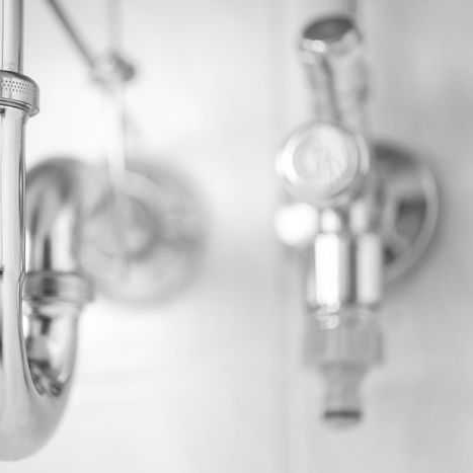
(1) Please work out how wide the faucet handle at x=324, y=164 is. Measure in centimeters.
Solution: Looks like 4.1 centimeters.
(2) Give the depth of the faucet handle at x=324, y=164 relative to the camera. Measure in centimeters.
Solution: Around 68.2 centimeters.
